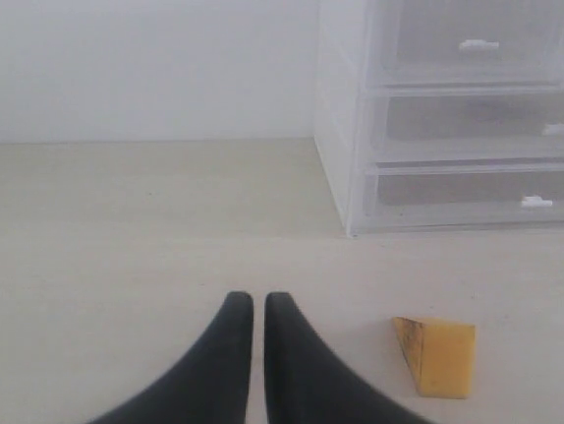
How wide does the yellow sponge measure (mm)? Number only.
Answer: 48
